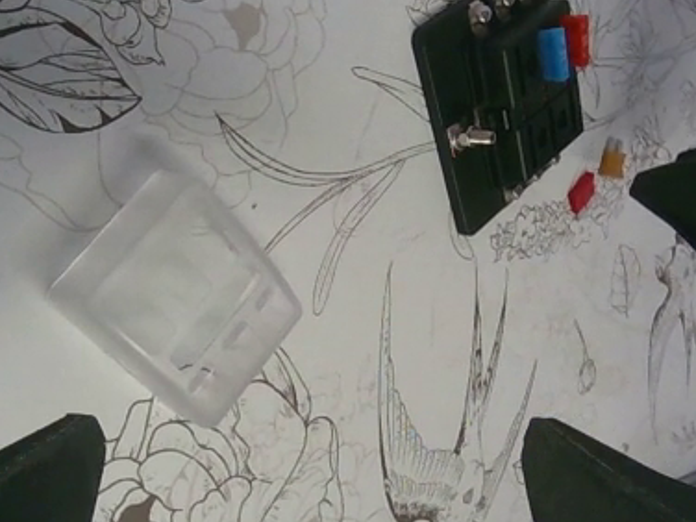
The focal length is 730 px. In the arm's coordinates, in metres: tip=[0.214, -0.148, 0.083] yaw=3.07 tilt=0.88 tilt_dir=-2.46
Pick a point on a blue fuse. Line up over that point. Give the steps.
Blue fuse: at (550, 43)
Spot straight below the gripper: (153, 360)
Offset right in the image ≈ 0.167 m
Offset up in the image ≈ 0.085 m
Image right, in the arm's axes = (cos(yaw), sin(yaw)) = (cos(3.07), sin(3.07)) = (-0.997, 0.072)
Image up, in the arm's axes = (-sin(yaw), cos(yaw)) = (-0.072, -0.997)
Move = offset right · image right + offset up · image up = 0.167 · (-0.997, 0.072) + 0.085 · (-0.072, -0.997) = (-0.173, -0.073) m
Target = tip + move = (0.214, -0.148) + (-0.173, -0.073) = (0.041, -0.221) m
Length of the move = √((-0.173)² + (-0.073)²) = 0.188 m
Already lined up (within 0.02 m)? 0.188 ≥ 0.02, so no
